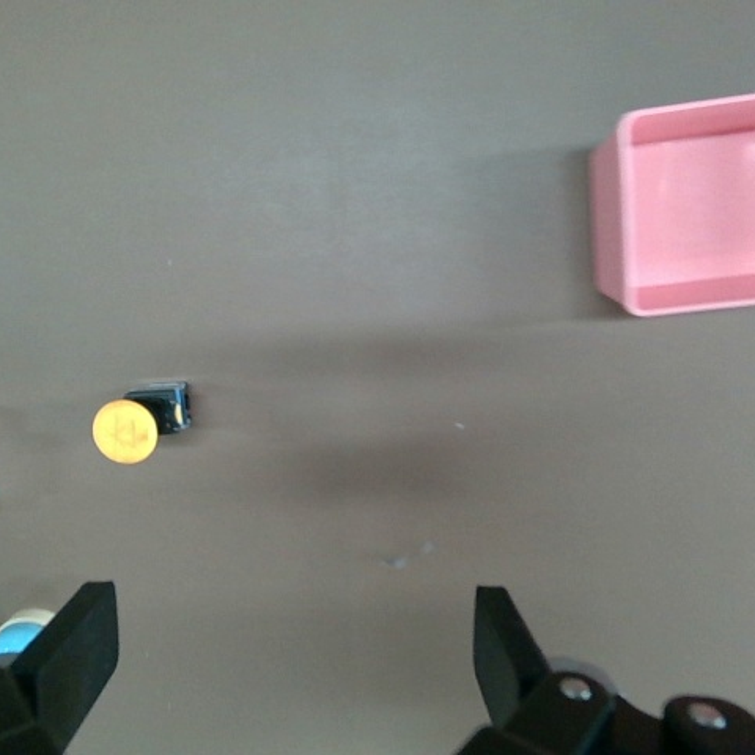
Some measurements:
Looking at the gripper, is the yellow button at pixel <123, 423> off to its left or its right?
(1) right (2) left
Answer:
(2)
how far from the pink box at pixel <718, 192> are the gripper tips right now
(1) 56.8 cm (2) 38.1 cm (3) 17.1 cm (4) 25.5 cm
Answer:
(2)
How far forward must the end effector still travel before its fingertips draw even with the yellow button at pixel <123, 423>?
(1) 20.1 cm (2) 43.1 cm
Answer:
(1)
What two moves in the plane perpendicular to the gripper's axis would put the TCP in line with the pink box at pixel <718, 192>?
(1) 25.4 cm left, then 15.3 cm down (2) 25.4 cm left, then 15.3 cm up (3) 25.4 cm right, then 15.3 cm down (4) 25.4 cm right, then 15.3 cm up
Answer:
(4)
